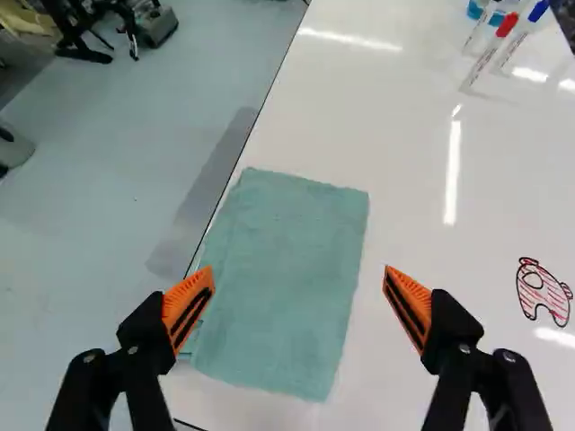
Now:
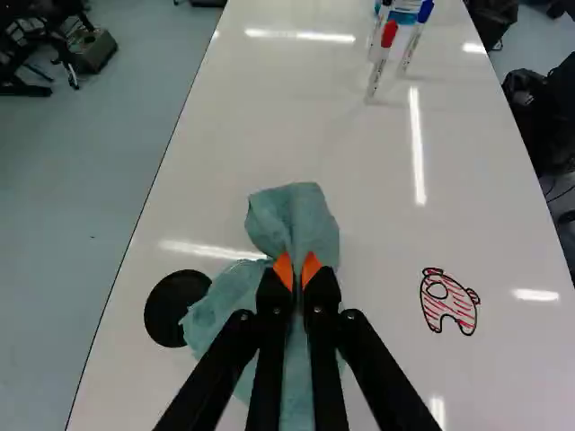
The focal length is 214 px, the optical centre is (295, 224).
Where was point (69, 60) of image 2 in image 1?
[133, 31]
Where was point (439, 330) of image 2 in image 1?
[534, 318]
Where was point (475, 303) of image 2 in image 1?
[569, 298]
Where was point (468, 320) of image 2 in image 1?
[561, 312]
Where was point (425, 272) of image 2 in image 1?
[521, 261]
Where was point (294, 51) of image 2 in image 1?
[387, 35]
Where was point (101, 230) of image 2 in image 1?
[145, 194]
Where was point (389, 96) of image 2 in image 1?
[486, 89]
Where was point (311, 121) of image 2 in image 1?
[405, 102]
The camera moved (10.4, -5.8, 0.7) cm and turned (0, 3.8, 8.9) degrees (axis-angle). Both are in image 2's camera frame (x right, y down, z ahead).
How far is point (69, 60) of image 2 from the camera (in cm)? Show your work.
Same point in image 1: (133, 31)
Lens distortion: too large to triangulate
Estimated depth ≈ 144.9 cm
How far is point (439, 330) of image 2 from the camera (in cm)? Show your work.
Same point in image 1: (534, 318)
Lens distortion: too large to triangulate
Estimated depth ≈ 24.8 cm
